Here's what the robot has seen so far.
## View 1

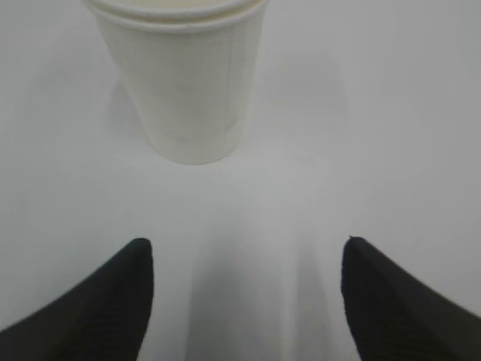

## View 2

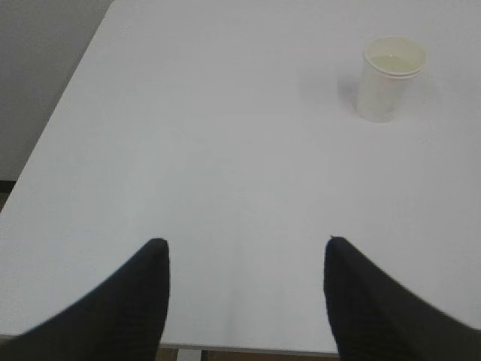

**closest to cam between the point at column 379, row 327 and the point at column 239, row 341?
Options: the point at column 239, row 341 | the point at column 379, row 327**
the point at column 379, row 327

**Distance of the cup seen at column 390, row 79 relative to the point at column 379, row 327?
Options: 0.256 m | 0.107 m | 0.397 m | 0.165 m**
0.397 m

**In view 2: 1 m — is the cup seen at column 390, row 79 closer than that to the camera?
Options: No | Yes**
Yes

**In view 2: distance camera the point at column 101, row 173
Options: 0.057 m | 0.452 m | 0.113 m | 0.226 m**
0.452 m

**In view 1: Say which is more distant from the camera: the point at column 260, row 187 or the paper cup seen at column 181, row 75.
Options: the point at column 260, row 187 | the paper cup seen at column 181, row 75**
the point at column 260, row 187

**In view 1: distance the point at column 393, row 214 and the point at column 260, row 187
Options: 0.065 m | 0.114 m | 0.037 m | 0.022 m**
0.065 m

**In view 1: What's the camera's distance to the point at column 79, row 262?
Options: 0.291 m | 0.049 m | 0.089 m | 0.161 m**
0.161 m

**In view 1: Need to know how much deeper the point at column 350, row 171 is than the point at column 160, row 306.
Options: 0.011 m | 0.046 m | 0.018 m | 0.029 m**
0.046 m

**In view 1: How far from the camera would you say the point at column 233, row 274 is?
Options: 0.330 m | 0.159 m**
0.159 m

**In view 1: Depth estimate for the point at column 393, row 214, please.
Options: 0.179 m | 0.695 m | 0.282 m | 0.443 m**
0.179 m

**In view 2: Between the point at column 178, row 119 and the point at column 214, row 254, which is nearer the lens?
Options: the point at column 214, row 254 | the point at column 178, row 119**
the point at column 214, row 254

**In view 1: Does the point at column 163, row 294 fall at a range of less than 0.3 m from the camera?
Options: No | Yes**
Yes

